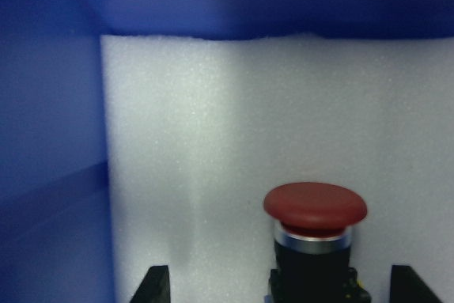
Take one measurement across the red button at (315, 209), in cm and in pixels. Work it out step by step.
Real span ≈ 3.8 cm
Endpoints: (264, 206), (366, 212)
Span in the image = √((366 − 264)² + (212 − 206)²) = 102 px
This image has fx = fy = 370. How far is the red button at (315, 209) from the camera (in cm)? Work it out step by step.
Distance = focal length × real span / span in the image = 370 × 3.8 / 102 = 13.8 cm
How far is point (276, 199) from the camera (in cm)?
14.0
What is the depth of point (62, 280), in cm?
13.4
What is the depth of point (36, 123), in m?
0.121
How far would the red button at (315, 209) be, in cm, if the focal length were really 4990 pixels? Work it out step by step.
Distance = focal length × real span / span in the image = 4990 × 3.8 / 102 = 185.9 cm
